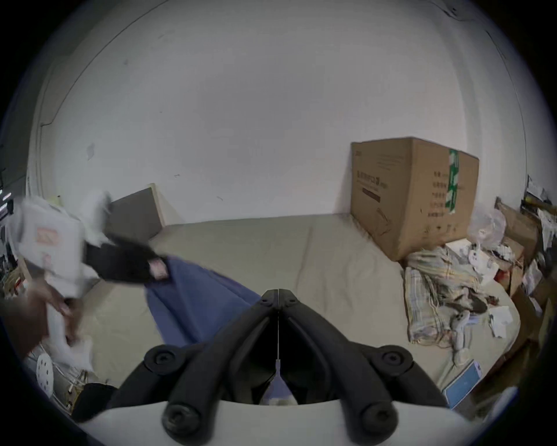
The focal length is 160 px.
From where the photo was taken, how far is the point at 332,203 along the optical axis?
3.620 feet

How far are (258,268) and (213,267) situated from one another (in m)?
0.195

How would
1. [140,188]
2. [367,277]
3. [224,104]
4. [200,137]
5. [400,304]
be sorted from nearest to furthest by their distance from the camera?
[400,304] < [367,277] < [224,104] < [200,137] < [140,188]

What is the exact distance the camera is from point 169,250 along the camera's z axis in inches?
31.29

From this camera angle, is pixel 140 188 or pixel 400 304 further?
pixel 140 188

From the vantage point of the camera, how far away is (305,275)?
0.561 metres

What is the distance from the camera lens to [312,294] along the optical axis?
18.76 inches

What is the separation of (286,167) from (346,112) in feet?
1.830

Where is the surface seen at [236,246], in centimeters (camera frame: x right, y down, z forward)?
(-20.5, 11.6, 79.2)

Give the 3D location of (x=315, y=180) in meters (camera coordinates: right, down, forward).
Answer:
(0.245, -0.285, 1.049)

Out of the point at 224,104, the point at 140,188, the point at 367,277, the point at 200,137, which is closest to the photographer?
the point at 367,277

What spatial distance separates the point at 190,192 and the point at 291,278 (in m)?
0.990

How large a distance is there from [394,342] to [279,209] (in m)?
0.991

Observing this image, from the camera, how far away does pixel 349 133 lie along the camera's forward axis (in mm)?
910

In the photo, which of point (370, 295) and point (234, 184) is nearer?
point (370, 295)

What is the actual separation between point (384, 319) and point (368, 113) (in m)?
1.161

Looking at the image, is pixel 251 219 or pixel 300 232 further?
pixel 251 219

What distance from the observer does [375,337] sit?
0.298m

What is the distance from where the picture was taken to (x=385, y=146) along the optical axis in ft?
1.854

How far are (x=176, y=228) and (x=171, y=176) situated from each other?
40.4 centimetres

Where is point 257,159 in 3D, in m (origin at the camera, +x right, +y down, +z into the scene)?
(-0.136, -0.414, 1.011)

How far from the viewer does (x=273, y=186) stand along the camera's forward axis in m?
1.078

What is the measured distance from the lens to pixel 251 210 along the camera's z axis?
3.757ft
